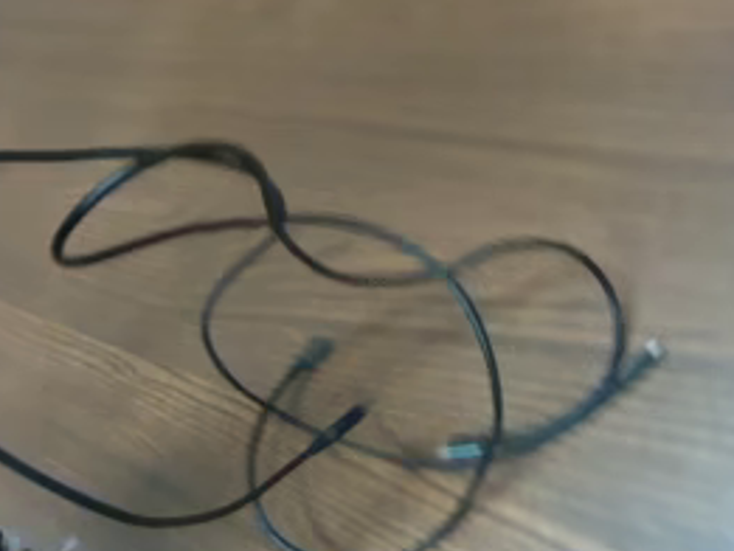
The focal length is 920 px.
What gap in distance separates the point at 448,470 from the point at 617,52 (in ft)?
0.91

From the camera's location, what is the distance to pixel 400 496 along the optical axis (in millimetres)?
542

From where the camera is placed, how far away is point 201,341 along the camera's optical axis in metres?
0.67

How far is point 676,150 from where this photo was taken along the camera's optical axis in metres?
0.52

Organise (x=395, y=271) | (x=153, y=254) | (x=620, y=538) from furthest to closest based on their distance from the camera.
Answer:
1. (x=153, y=254)
2. (x=395, y=271)
3. (x=620, y=538)

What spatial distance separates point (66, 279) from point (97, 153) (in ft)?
0.40

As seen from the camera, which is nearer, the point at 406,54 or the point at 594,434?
the point at 594,434

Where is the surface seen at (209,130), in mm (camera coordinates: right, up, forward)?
(-128, 119, 748)

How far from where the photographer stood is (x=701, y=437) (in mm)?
459

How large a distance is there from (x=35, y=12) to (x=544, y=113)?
25.08 inches

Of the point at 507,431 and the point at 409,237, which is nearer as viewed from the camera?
the point at 507,431

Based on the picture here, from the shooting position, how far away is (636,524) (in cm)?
46.3

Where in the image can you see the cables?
[350,414]

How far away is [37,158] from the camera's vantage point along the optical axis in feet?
2.86

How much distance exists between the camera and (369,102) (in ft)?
2.17

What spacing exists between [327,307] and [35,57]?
0.51 meters

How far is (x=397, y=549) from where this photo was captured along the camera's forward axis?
0.53m

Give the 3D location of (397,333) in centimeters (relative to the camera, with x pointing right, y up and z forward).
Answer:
(2.0, -3.6, 58.1)
